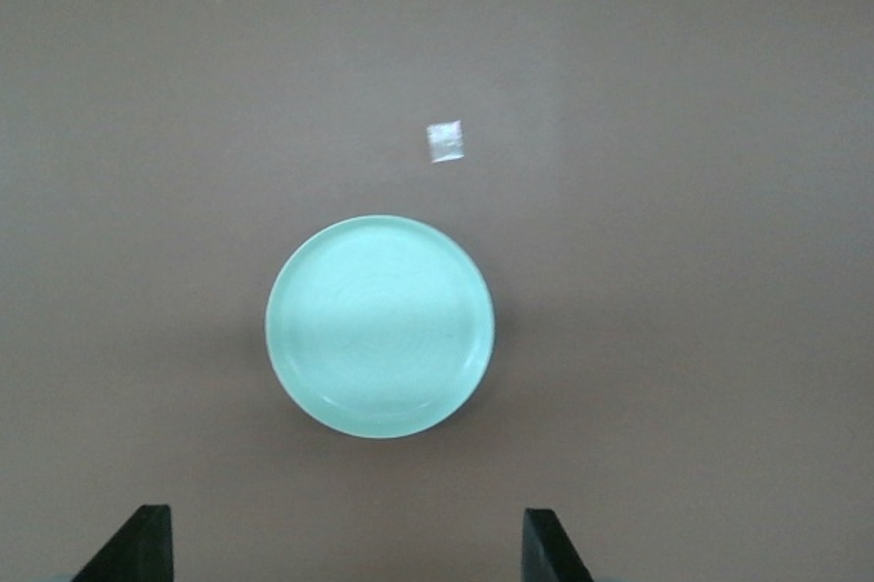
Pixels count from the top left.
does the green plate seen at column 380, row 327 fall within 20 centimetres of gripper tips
No
